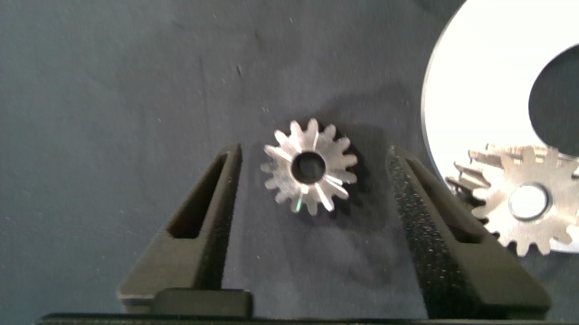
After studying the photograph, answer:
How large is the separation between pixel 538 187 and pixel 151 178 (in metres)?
0.180

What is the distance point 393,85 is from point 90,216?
7.30 inches

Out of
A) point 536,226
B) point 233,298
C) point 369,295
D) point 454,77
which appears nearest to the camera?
point 233,298

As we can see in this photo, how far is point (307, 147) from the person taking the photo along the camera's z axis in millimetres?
127

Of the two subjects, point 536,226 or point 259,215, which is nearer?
point 536,226

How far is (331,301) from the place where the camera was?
16.2cm

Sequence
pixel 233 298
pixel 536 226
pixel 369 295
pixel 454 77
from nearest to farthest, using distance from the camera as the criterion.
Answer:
pixel 233 298 → pixel 536 226 → pixel 454 77 → pixel 369 295

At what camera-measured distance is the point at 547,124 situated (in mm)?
135

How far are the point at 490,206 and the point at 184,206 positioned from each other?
111 millimetres

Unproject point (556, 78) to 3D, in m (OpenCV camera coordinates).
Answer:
(0.122, -0.038, 0.132)

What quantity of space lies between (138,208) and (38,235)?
0.072m

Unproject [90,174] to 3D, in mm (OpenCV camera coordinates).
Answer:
(-115, 7, 169)

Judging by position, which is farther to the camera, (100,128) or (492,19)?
(100,128)

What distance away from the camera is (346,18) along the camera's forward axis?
14.0 centimetres

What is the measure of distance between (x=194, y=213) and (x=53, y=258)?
0.506 ft

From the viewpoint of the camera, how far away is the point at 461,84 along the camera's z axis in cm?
13.1

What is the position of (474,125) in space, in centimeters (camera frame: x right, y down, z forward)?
(8.5, -1.7, 13.3)

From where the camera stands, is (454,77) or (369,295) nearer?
(454,77)

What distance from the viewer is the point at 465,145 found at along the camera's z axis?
13.5 cm

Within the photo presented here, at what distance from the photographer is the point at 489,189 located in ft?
0.361

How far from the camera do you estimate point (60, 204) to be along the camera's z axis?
17.4cm

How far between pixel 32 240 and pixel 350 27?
8.83 inches

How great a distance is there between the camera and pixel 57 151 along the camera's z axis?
16.9 centimetres
